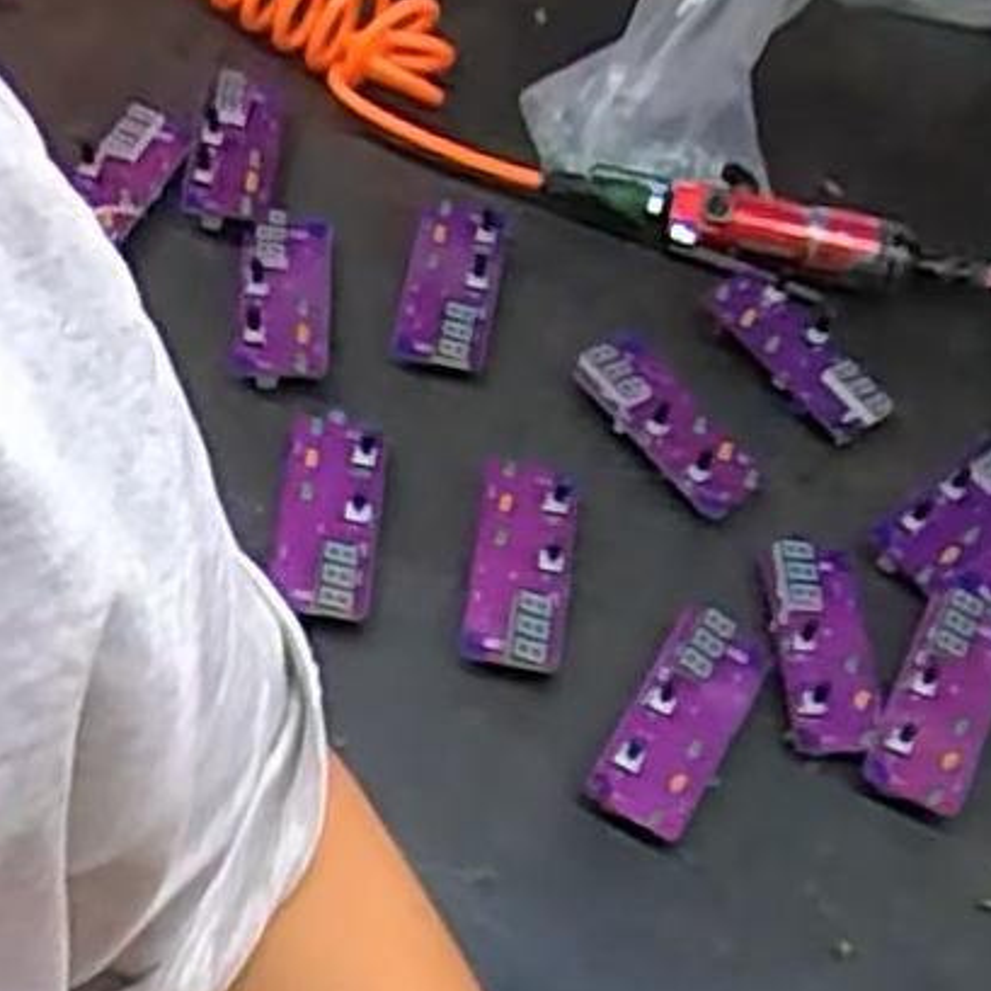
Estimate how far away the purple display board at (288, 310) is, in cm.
84.4
